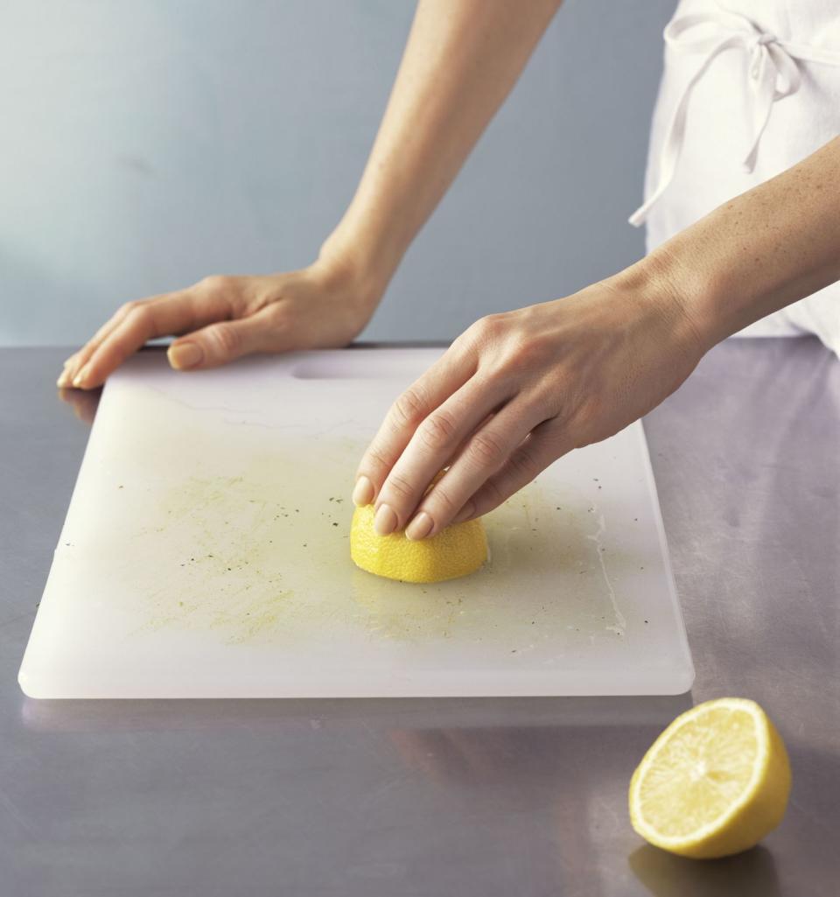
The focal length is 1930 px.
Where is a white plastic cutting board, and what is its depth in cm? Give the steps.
Pixel: (283, 575)
Endpoints: (68, 527), (676, 602)
Size in pixels = √((676 − 68)² + (602 − 527)²) = 613 px
True size ≈ 27.9 cm
Distance from the camera = focal length × true size ÷ size in pixels = 1930 × 27.9 ÷ 613 = 87.8 cm
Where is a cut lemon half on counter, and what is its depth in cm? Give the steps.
Pixel: (712, 781)
Endpoints: (649, 841), (771, 723)
Size in pixels = √((771 − 649)² + (841 − 723)²) = 170 px
True size ≈ 6.3 cm
Distance from the camera = focal length × true size ÷ size in pixels = 1930 × 6.3 ÷ 170 = 71.5 cm
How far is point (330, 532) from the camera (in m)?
0.911
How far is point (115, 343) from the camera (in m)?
1.058
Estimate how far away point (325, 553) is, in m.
0.895
